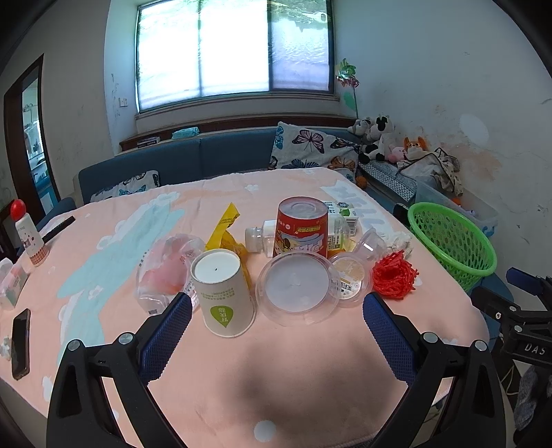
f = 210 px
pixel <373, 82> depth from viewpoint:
1245 millimeters
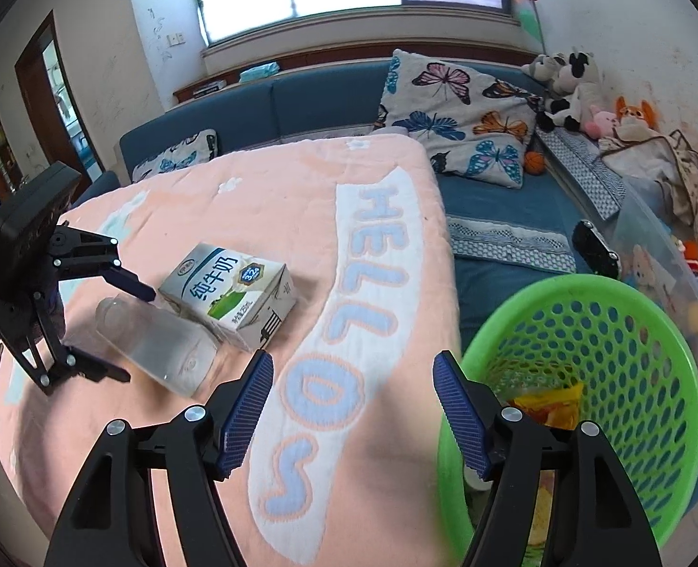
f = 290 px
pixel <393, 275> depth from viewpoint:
250 millimeters
